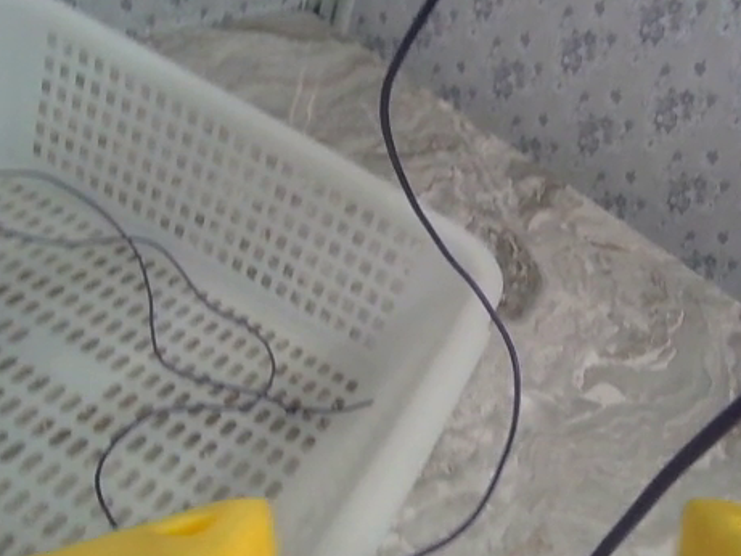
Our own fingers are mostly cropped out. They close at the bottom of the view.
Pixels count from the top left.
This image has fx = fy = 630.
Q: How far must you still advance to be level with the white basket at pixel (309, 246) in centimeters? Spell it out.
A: twenty-seven centimetres
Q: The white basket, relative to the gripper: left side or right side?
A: left
